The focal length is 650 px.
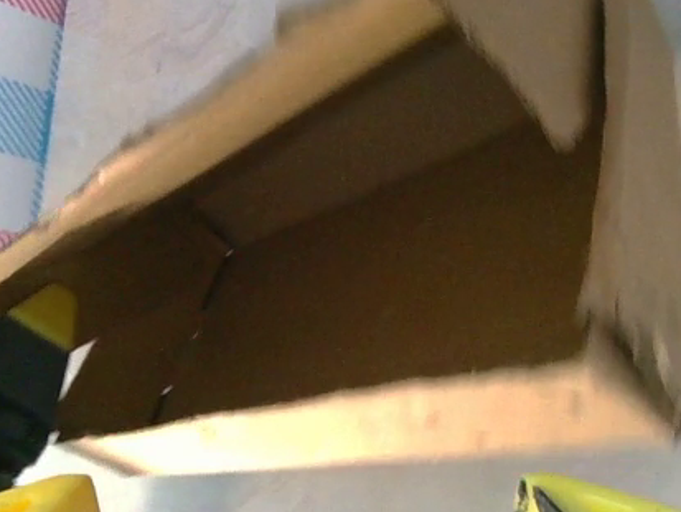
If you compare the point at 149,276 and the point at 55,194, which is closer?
the point at 149,276

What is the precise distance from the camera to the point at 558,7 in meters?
0.188

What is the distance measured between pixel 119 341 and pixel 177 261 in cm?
5.7

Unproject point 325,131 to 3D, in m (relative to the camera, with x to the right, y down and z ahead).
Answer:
(-0.007, -0.058, 0.304)

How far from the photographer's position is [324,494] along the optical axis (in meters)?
0.348

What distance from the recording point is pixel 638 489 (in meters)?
0.246

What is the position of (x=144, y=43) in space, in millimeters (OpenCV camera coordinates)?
(-176, -190, 570)

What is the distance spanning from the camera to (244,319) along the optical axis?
0.362m

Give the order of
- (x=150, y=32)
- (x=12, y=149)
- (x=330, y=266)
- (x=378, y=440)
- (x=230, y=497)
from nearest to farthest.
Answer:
(x=378, y=440) < (x=330, y=266) < (x=230, y=497) < (x=150, y=32) < (x=12, y=149)

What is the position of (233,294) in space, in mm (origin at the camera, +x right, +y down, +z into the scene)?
(-64, 23, 383)

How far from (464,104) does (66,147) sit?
514 millimetres

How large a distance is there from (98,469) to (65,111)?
1.247 ft

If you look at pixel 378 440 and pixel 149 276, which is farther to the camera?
pixel 149 276

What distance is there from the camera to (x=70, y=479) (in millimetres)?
84

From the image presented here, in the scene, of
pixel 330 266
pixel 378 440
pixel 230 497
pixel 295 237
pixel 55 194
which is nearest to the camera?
pixel 378 440

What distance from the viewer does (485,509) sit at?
0.285 metres

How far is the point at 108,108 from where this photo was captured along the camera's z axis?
1.974ft

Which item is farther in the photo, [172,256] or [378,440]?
[172,256]

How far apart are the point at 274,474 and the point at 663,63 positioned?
11.21 inches

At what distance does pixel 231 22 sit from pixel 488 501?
371 mm

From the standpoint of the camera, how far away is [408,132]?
0.291m

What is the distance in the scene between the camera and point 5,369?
28.2 cm

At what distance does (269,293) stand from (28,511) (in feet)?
0.921
